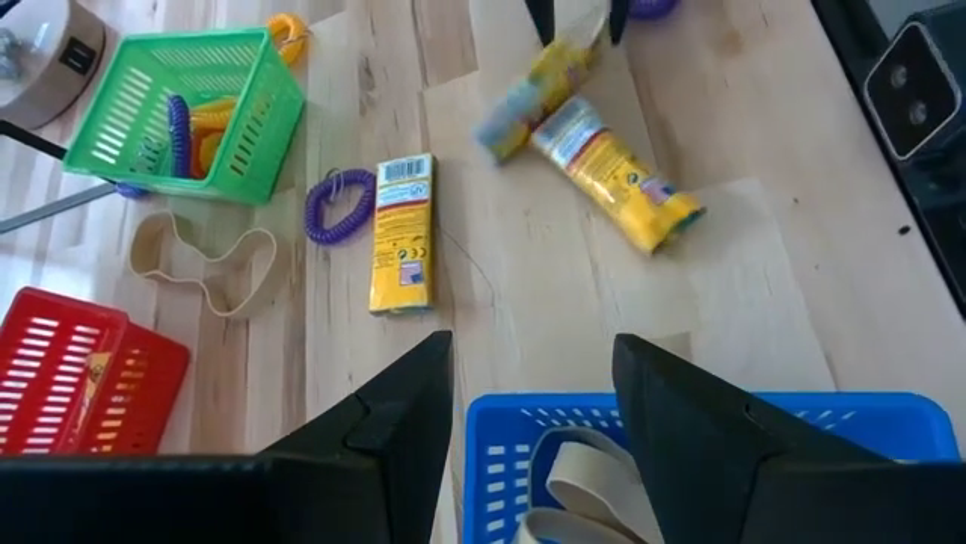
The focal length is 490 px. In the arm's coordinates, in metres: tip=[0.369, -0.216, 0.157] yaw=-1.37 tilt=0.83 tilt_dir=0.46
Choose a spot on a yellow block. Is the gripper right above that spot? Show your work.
Yellow block: at (403, 233)
Spot straight below the gripper: (578, 426)
Offset right in the picture ≈ -0.091 m
Offset up in the picture ≈ 0.110 m
Picture right, in the arm's axes = (cos(yaw), sin(yaw)) = (cos(-1.37), sin(-1.37)) = (0.199, -0.980)
Picture up, in the arm's axes = (-sin(yaw), cos(yaw)) = (0.980, 0.199)
Move = offset right × picture right + offset up × picture up = -0.091 × (0.199, -0.980) + 0.110 × (0.980, 0.199) = (0.090, 0.111) m
New position = tip + move = (0.369, -0.216) + (0.090, 0.111) = (0.459, -0.105) m
Length of the move = √(0.090² + 0.111²) = 0.143 m
Lined up (within 0.02 m)? 0.143 ≥ 0.02, so no
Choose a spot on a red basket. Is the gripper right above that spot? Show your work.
Red basket: at (76, 380)
Spot straight below the gripper: (578, 426)
Offset right in the picture ≈ -0.351 m
Offset up in the picture ≈ 0.049 m
Picture right, in the arm's axes = (cos(yaw), sin(yaw)) = (cos(-1.37), sin(-1.37)) = (0.199, -0.980)
Picture up, in the arm's axes = (-sin(yaw), cos(yaw)) = (0.980, 0.199)
Move = offset right × picture right + offset up × picture up = -0.351 × (0.199, -0.980) + 0.049 × (0.980, 0.199) = (-0.022, 0.354) m
New position = tip + move = (0.369, -0.216) + (-0.022, 0.354) = (0.347, 0.138) m
Length of the move = √((-0.022)² + 0.354²) = 0.355 m
Lined up (within 0.02 m)? 0.355 ≥ 0.02, so no
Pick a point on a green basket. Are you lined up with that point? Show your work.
Green basket: at (189, 112)
Spot straight below the gripper: (578, 426)
Offset right in the picture ≈ -0.262 m
Offset up in the picture ≈ 0.229 m
Picture right, in the arm's axes = (cos(yaw), sin(yaw)) = (cos(-1.37), sin(-1.37)) = (0.199, -0.980)
Picture up, in the arm's axes = (-sin(yaw), cos(yaw)) = (0.980, 0.199)
Move = offset right × picture right + offset up × picture up = -0.262 × (0.199, -0.980) + 0.229 × (0.980, 0.199) = (0.172, 0.302) m
New position = tip + move = (0.369, -0.216) + (0.172, 0.302) = (0.541, 0.086) m
Length of the move = √(0.172² + 0.302²) = 0.348 m
Lined up (within 0.02 m)? 0.348 ≥ 0.02, so no
